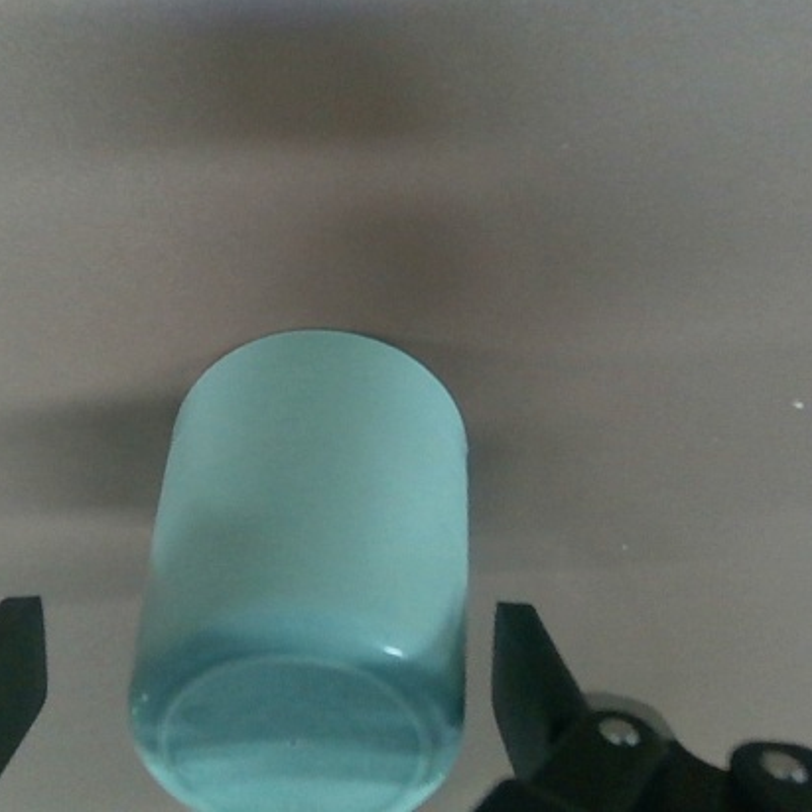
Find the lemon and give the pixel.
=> I can't tell, because I don't see any lemon.
